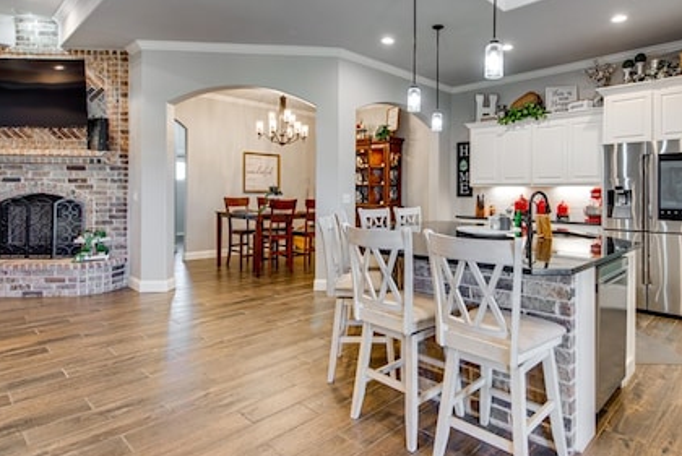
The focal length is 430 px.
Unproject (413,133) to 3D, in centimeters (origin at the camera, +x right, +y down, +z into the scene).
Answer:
(128, -164, 723)

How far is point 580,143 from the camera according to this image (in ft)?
16.3

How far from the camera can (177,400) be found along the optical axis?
282 cm

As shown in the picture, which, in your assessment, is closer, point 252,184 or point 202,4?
point 202,4

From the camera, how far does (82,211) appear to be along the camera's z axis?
5.98m

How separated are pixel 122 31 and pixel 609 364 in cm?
557

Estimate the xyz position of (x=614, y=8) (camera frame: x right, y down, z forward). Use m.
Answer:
(2.57, -2.06, 3.56)

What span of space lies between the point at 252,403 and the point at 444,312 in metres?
1.38

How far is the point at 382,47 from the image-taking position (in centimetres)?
508

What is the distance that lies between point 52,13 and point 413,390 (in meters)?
6.00

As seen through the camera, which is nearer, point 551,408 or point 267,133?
point 551,408

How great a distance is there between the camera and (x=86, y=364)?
3419 mm

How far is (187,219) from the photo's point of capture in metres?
7.96

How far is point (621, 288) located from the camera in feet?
7.94

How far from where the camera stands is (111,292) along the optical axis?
5645 millimetres

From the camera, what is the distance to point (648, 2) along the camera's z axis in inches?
133

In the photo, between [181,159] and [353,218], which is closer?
[353,218]

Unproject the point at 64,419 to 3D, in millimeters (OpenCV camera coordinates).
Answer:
(-1456, 1011, 2669)

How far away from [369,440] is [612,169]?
3.91 meters

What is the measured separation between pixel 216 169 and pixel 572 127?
6.03 meters

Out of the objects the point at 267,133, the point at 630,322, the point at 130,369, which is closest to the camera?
the point at 630,322

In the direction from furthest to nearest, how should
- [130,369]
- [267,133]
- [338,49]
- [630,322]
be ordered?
[267,133] > [338,49] > [130,369] > [630,322]

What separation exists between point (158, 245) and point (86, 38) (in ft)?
8.30
